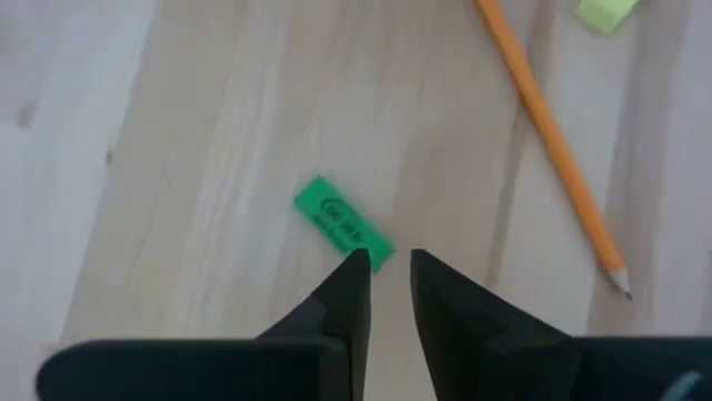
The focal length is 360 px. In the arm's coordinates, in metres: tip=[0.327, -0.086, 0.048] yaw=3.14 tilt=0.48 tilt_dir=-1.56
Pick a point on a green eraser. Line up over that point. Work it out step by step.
Green eraser: pixel (342, 223)
Spot straight below the gripper: (383, 262)
Error right in the picture: about -0.018 m
Error up in the picture: about 0.017 m
Picture right, in the arm's axes = (cos(yaw), sin(yaw)) = (cos(3.14), sin(3.14)) = (-1.000, 0.002)
Picture up, in the arm's axes = (-sin(yaw), cos(yaw)) = (-0.002, -1.000)
Move = error right * picture right + error up * picture up = -0.018 * (-1.000, 0.002) + 0.017 * (-0.002, -1.000) = (0.018, -0.017) m
Goal = tip + move = (0.327, -0.086) + (0.018, -0.017) = (0.345, -0.103) m
Length of the move = sqrt(0.018^2 + (-0.017)^2) = 0.025 m
Lined up before moving (within 0.02 m)? 0.025 >= 0.02, so no
